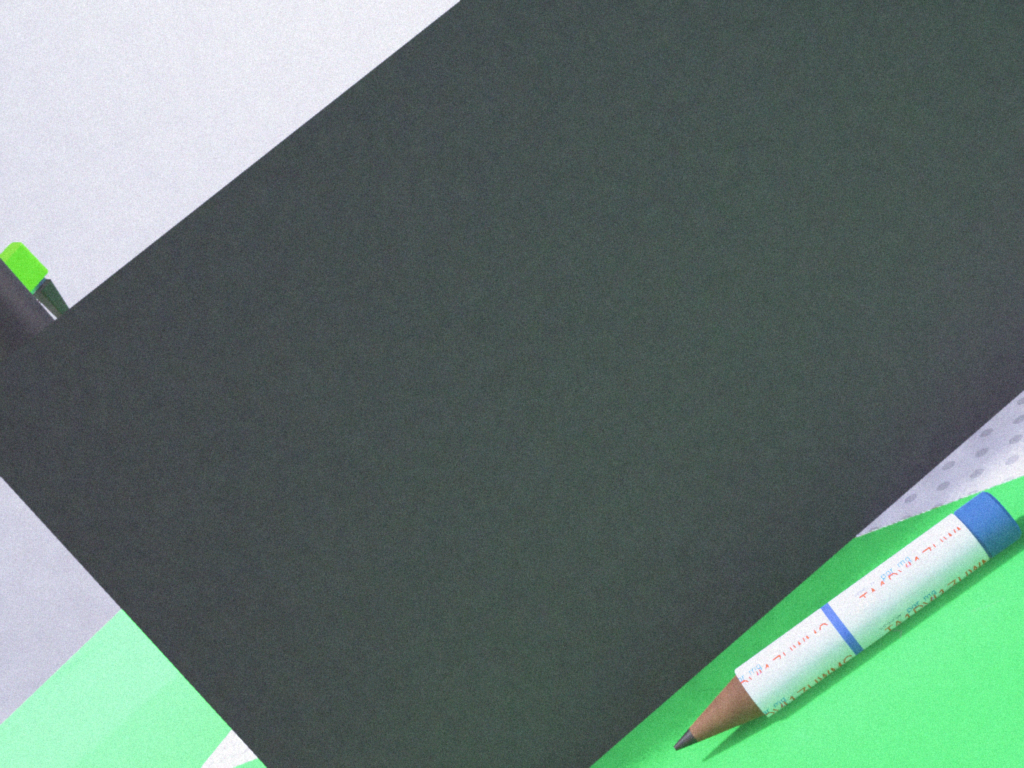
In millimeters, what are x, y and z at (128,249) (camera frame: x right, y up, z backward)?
(-1125, 394, -3644)

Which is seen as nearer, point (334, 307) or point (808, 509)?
point (334, 307)

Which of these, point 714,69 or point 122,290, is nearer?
point 122,290

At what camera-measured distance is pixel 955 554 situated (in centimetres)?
35.2

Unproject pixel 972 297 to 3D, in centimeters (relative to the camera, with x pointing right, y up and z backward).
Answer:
(15.7, 3.0, -42.4)

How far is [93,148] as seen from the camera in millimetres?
3524

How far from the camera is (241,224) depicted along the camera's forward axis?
1.240 feet

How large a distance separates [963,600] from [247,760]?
0.44 m

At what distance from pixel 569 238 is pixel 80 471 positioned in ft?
0.55

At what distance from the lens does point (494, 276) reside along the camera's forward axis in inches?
15.48

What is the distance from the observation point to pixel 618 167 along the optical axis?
0.40 meters

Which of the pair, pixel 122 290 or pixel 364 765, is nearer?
pixel 122 290

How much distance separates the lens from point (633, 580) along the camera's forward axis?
0.41 meters

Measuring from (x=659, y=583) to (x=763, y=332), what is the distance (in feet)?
0.29

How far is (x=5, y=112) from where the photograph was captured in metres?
3.56

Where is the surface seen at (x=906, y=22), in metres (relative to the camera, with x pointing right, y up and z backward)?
(0.130, 0.120, -0.411)

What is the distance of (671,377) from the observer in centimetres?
40.7

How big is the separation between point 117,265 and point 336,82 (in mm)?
957

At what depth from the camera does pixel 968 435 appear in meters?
0.43

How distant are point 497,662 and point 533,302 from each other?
0.386ft

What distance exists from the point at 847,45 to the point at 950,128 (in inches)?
1.80
